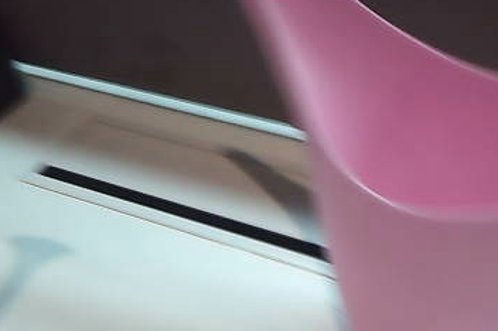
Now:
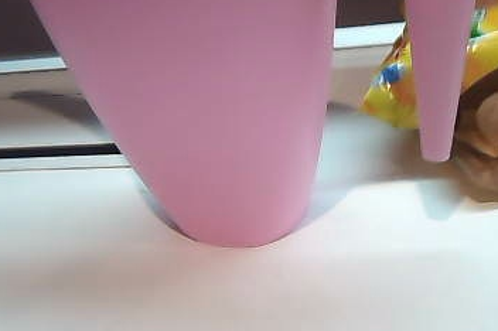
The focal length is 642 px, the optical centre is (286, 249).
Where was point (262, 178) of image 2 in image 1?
out of view
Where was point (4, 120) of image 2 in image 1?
[215, 179]
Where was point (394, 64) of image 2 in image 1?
out of view
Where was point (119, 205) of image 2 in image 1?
[313, 315]
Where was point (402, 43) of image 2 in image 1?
out of view
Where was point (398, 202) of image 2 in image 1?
out of view
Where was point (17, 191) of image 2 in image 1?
[224, 269]
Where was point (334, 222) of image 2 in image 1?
out of view
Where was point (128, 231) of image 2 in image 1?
out of view
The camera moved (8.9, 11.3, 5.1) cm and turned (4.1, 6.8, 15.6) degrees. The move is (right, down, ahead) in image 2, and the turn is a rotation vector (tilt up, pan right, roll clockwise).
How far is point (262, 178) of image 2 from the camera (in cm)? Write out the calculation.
In image 1: out of view, so can't triangulate
Estimated depth: about 32.2 cm
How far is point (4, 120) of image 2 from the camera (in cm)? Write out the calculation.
In image 1: (215, 179)
Lens distortion: small
Corrected for the turn = (215, 179) rotated by (-4.1, -6.8, -15.6) degrees = (127, 256)
Shift in y = 256 - 120 = 136 px
Pixels from centre = 256 - 249 = 7 px
Depth = (focal length * move down - pixels from centre * move ahead) / shift = (642 * 11.3 - 7 * 5.1) / 136 = (7254.6 - 35.7) / 136 = 7218.9 / 136 = 53.1 cm
